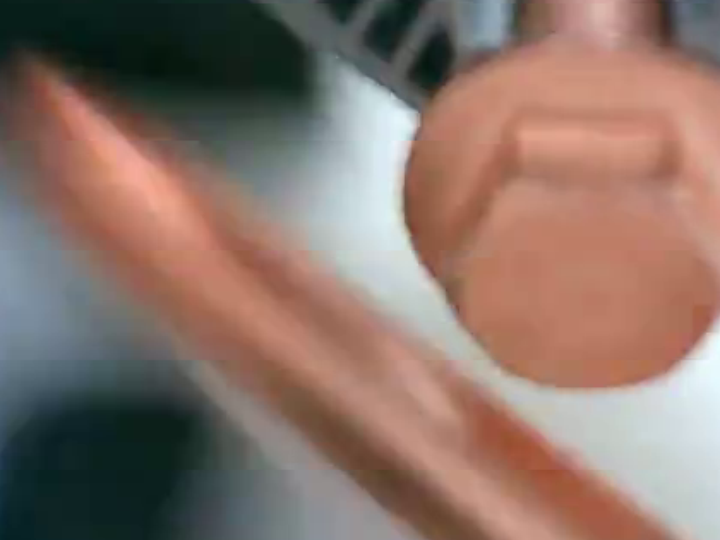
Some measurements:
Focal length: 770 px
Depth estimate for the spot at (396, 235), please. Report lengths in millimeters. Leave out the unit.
146
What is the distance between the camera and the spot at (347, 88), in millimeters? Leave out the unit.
131
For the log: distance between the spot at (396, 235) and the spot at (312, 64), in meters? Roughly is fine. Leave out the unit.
0.03
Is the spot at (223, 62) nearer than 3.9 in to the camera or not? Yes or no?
No.
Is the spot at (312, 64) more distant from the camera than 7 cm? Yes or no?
Yes.
